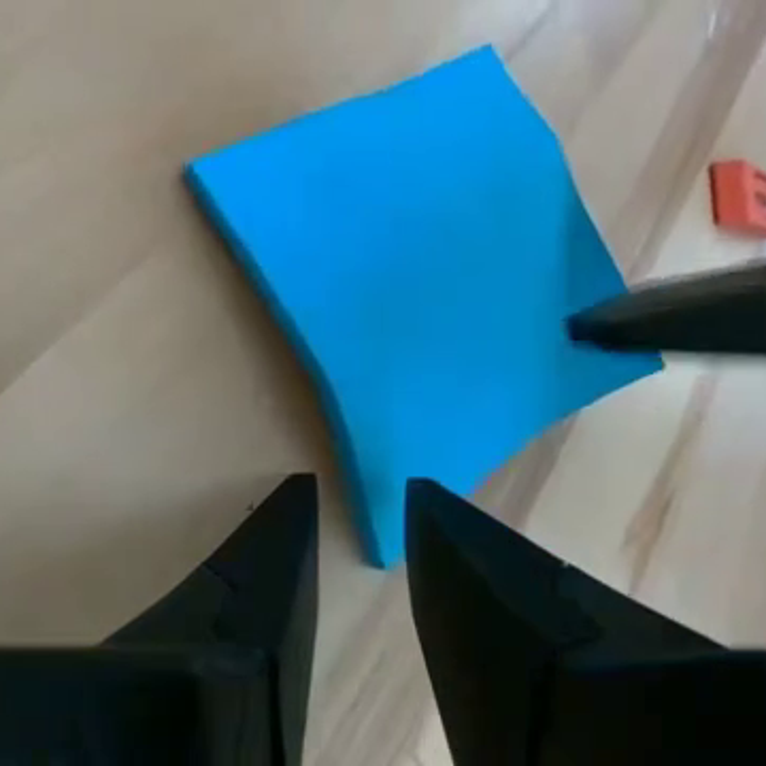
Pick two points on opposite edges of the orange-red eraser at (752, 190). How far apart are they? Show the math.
Real size ≈ 2.1 cm
Endpoints: (752, 167), (752, 232)
Apparent size = 232 − 167 = 65 px
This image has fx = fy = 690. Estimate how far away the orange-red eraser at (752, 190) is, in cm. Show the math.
Depth = focal length × real size ÷ apparent size = 690 × 2.1 ÷ 65 = 22.3 cm
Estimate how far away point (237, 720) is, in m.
0.042
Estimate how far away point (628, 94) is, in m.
0.184
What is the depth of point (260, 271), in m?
0.105
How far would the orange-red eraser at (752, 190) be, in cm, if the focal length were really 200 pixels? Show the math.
Depth = focal length × real size ÷ apparent size = 200 × 2.1 ÷ 65 = 6.5 cm
